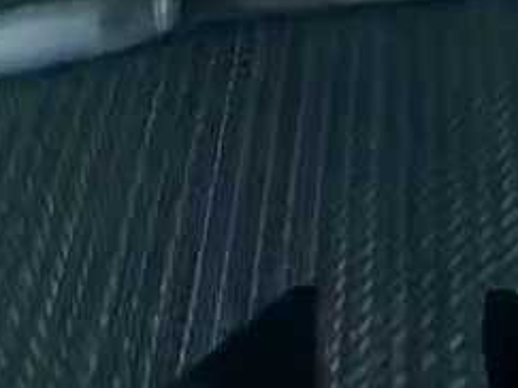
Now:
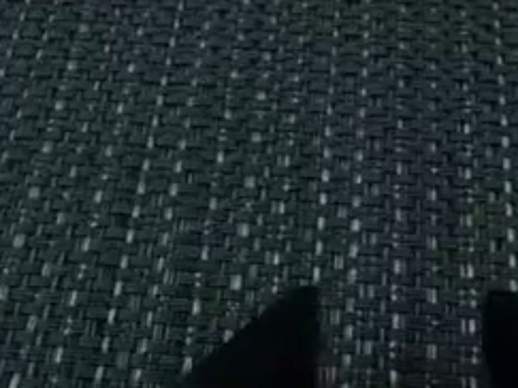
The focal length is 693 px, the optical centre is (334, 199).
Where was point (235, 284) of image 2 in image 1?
hidden
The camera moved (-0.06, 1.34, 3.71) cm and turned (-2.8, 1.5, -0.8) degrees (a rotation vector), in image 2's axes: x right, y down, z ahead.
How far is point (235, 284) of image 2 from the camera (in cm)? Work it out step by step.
In image 1: hidden, so can't triangulate
Estimated depth ≈ 12.8 cm
